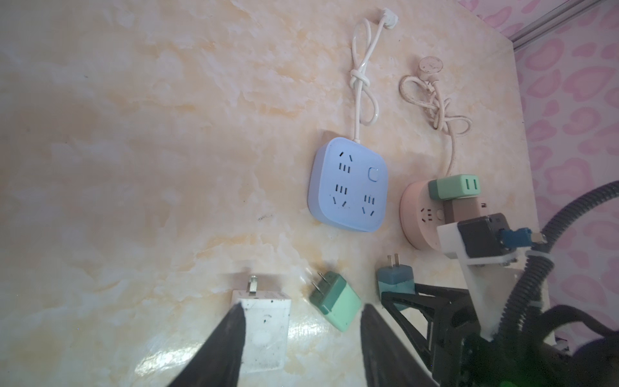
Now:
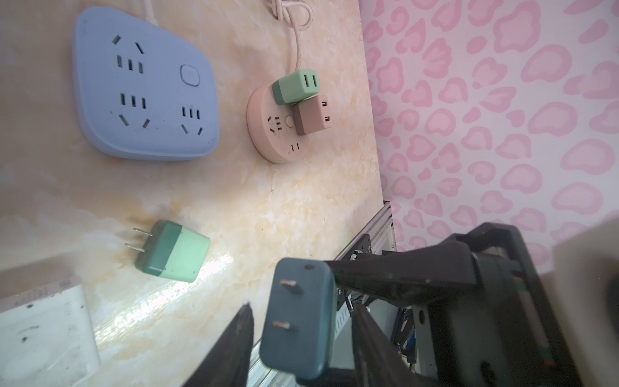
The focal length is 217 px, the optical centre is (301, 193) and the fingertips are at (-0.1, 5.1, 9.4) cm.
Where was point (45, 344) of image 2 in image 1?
[270, 330]
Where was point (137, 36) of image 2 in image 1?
[351, 151]
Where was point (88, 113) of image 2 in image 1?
[320, 194]
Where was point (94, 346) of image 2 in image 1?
[286, 348]
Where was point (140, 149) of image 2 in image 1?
[337, 220]
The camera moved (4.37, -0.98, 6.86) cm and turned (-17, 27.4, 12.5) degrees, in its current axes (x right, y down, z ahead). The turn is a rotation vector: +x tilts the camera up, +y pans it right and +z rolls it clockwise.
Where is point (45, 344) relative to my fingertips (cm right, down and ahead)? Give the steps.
Same point in image 1: (270, 330)
Lens distortion: small
With the camera's turn undone = (270, 330) rotated by (17, -27.4, -12.5) degrees = (188, 280)
Disparity in x = 188 − 45 = 143 px
Pixels from centre = 188 − 301 = -113 px
Depth = (focal length × move right − pixels from centre × move ahead) ÷ disparity = (217 × 4.37 − (-113) × 6.86) ÷ 143 = (948.29 − (-775.18)) ÷ 143 = 1723.47 ÷ 143 = 12.1 cm
Right of the camera ≈ -14.3 cm
Down from the camera ≈ 8.0 cm
From the fingertips = (right, down, depth) − fingertips = (-14.3, 8.0, 12.1) − (-0.1, 5.1, 9.4) = (-14.2, 2.9, 2.7) cm
If I closed now, would that point be between the fingertips? no
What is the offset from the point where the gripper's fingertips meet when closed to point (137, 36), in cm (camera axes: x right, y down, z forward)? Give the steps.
Same point in image 1: (351, 151)
Lens distortion: small
With the camera's turn undone = (351, 151) rotated by (17, -27.4, -12.5) degrees = (225, 76)
Disparity in x = 225 − 137 = 88 px
Pixels from centre = 225 − 301 = -76 px
Depth = (focal length × move right − pixels from centre × move ahead) ÷ disparity = (217 × 4.37 − (-76) × 6.86) ÷ 88 = (948.29 − (-521.36)) ÷ 88 = 1469.65 ÷ 88 = 16.7 cm
Right of the camera ≈ -12.6 cm
Down from the camera ≈ -11.4 cm
From the fingertips = (right, down, depth) − fingertips = (-12.6, -11.4, 16.7) − (-0.1, 5.1, 9.4) = (-12.5, -16.5, 7.3) cm
If I closed now, would that point be between the fingertips? no
